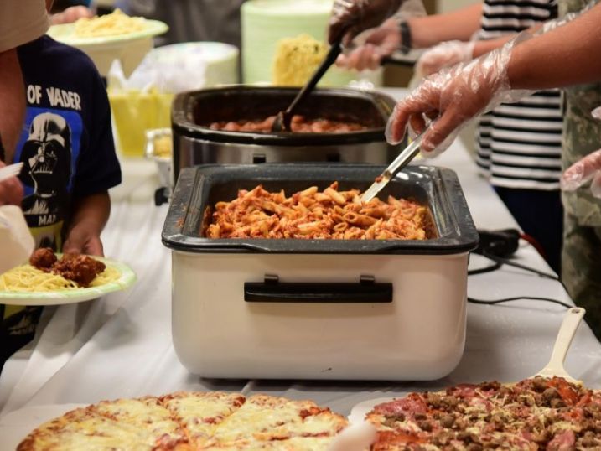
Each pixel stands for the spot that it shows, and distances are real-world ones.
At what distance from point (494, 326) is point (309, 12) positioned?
203 centimetres

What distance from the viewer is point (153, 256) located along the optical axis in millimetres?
2097

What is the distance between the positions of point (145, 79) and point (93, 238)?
45.5 inches

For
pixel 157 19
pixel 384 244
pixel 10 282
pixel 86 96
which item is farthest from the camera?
pixel 157 19

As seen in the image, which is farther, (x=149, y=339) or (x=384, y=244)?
(x=149, y=339)

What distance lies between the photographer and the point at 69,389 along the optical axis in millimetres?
1468

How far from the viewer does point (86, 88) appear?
2.05 metres

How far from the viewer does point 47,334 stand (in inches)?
66.0

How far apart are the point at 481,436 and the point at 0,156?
0.78 m

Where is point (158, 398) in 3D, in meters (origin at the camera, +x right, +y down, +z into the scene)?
(-0.21, 0.25, 1.39)

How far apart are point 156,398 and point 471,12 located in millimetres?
2131

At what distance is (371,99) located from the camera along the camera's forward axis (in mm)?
2391

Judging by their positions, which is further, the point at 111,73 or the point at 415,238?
the point at 111,73

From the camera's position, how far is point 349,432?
1146 mm

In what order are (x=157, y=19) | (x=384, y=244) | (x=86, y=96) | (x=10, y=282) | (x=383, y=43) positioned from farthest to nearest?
(x=157, y=19) > (x=383, y=43) > (x=86, y=96) > (x=10, y=282) > (x=384, y=244)

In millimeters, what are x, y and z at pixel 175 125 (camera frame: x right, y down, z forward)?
(-279, -224, 2120)

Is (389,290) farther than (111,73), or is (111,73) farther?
(111,73)

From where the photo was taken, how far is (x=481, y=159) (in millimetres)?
3220

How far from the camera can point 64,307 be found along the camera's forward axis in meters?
1.77

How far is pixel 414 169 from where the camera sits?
1.78 metres

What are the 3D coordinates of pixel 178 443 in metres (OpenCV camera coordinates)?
(-0.16, 0.29, 1.26)

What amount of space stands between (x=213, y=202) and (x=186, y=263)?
0.35 m

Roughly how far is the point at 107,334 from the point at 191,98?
84 cm
